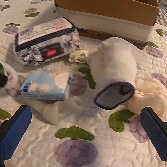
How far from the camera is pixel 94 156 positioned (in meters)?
0.135

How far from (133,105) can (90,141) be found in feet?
0.247

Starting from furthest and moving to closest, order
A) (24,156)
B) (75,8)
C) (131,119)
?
(75,8) > (131,119) > (24,156)

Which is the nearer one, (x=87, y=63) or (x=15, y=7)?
(x=87, y=63)

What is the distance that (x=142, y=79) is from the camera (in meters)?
0.175

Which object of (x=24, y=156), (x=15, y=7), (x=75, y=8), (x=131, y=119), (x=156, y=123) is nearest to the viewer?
(x=156, y=123)

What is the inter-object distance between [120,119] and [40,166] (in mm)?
121

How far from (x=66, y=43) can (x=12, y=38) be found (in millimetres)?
164

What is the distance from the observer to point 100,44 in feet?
0.606

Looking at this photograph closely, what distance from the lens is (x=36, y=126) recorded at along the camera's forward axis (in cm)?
17.0

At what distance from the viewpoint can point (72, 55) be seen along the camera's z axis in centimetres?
23.2

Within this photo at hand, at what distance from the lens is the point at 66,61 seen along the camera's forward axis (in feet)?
0.791

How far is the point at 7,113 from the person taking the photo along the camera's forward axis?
17.3cm

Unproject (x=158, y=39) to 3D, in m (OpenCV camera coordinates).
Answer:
(0.204, -0.115, 0.301)

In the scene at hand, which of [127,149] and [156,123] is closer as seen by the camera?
[156,123]

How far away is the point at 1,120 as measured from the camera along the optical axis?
16.4 cm

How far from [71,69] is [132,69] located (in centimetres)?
11.2

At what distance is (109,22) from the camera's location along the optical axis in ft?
0.781

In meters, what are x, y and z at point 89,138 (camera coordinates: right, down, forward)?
(0.007, 0.070, 0.156)

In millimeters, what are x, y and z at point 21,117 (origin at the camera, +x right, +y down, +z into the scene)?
(-46, 27, 90)

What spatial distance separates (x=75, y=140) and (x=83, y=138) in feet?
0.035

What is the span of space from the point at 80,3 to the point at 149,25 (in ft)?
0.469

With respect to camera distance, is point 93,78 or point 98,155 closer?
point 98,155
